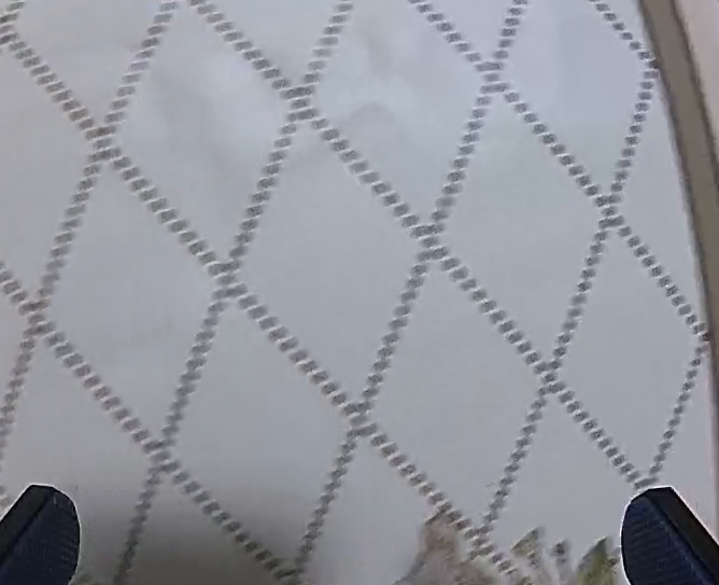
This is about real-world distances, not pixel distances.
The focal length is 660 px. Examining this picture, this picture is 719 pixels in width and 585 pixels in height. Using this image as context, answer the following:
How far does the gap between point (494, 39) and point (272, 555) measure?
19.4cm

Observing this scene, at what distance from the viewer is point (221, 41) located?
0.687 feet

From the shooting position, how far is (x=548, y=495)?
0.22 metres

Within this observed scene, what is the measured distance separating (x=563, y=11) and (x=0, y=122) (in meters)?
0.20

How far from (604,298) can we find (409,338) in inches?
2.81

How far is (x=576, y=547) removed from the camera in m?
0.22

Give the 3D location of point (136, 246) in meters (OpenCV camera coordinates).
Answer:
(-0.072, -0.015, 0.207)

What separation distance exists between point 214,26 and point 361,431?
0.14 meters

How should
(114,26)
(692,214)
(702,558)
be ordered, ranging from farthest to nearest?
(692,214) → (114,26) → (702,558)

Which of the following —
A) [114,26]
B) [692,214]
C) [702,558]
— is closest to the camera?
[702,558]

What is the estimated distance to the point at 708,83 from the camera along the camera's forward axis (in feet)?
0.74

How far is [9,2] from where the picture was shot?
0.659ft

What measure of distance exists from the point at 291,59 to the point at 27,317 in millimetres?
124

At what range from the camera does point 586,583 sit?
224 mm

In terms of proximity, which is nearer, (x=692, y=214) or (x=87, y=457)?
(x=87, y=457)

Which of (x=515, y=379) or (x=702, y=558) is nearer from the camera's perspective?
(x=702, y=558)

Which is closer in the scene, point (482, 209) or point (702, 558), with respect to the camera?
point (702, 558)

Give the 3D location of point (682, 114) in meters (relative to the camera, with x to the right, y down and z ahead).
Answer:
(0.124, -0.068, 0.227)

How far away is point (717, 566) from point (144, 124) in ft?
0.66

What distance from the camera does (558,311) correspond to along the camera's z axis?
0.727ft

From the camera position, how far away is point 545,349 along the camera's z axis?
0.22 metres

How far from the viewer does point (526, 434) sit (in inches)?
8.69

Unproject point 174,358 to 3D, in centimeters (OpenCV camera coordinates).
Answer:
(-6.0, 2.1, 20.8)
